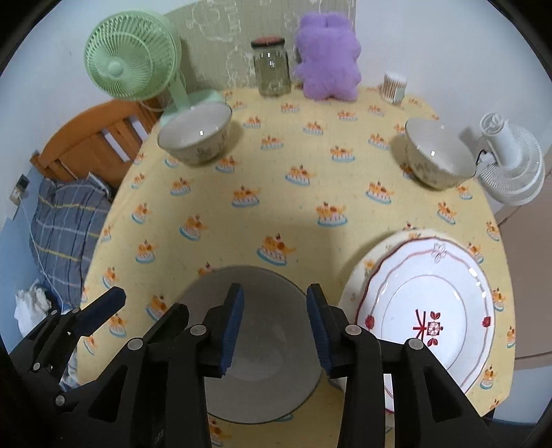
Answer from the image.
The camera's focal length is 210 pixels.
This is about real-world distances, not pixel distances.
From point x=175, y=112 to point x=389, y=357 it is 55.1 cm.
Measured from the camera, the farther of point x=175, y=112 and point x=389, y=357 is point x=175, y=112.
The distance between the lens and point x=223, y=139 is 28.6 cm.
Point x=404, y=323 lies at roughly 16.7 cm from the camera.
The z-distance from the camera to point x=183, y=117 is 30.4 cm.
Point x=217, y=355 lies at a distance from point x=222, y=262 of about 18.4 cm.
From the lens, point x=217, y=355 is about 6.6 cm away.
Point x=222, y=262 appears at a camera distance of 24.5 cm.
